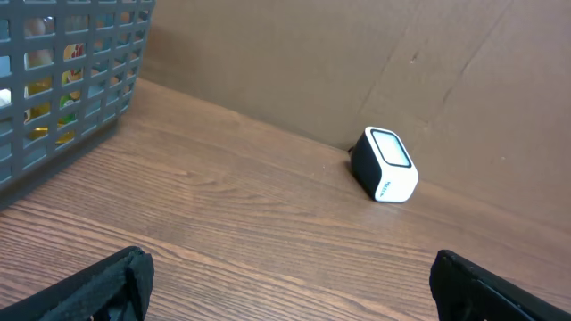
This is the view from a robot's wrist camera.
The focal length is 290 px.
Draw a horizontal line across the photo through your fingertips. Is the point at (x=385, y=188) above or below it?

above

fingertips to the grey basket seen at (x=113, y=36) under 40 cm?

yes

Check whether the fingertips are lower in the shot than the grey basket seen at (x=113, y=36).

yes

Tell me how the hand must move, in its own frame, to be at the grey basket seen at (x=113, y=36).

left: 16.8 cm / up: 5.9 cm / forward: 23.3 cm

